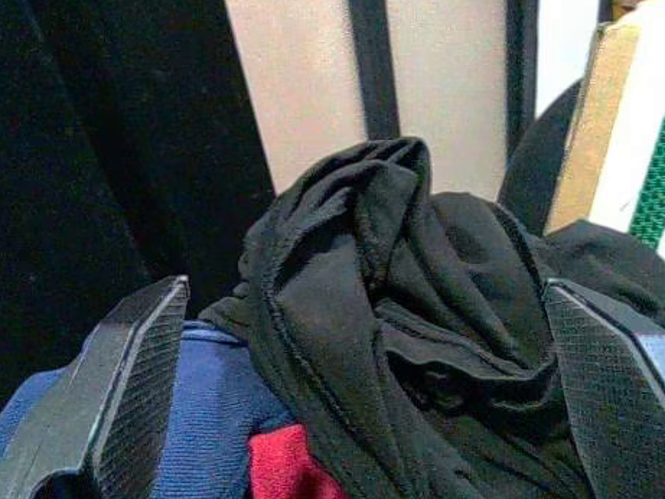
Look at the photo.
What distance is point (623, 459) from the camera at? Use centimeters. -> Roughly 8.8 centimeters
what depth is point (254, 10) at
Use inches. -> Roughly 26.6 inches
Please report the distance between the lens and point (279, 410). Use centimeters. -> Roughly 20.9 centimeters
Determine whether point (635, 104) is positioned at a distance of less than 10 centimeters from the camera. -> No
